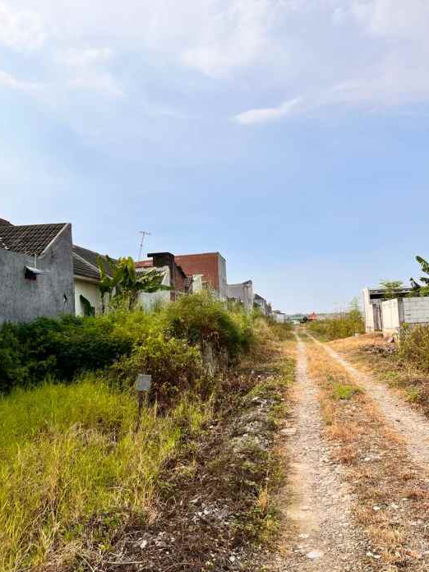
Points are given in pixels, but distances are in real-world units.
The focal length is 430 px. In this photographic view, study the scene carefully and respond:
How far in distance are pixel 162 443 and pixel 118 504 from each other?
189 centimetres

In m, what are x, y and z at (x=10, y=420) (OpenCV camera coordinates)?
(-2.97, 1.96, 6.26)

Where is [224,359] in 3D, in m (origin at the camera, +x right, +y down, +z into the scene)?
(0.34, 2.39, 13.79)

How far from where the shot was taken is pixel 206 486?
183 inches

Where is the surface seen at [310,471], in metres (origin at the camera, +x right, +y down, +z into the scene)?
(1.19, 2.30, 5.24)

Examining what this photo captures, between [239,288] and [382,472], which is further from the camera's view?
[239,288]

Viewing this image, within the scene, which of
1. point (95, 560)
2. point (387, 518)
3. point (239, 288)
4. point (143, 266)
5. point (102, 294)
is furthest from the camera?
point (239, 288)

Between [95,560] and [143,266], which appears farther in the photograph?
[143,266]

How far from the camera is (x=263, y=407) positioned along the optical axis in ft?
29.0

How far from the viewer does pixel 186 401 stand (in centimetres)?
845

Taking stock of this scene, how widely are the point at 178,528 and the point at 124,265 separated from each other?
14.7 m

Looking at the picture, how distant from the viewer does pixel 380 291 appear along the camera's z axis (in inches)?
1088

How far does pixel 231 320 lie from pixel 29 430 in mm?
8441

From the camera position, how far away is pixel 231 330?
13435 millimetres

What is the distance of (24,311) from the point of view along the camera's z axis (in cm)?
1038

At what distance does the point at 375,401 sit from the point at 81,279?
44.6ft

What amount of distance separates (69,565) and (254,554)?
1424mm

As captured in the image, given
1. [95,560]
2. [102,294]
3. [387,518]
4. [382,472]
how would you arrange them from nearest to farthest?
1. [95,560]
2. [387,518]
3. [382,472]
4. [102,294]

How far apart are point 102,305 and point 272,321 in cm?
2620

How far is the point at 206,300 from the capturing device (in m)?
13.0

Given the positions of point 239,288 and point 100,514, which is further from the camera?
point 239,288

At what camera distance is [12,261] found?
10.0 metres

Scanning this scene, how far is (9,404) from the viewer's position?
7.15 meters
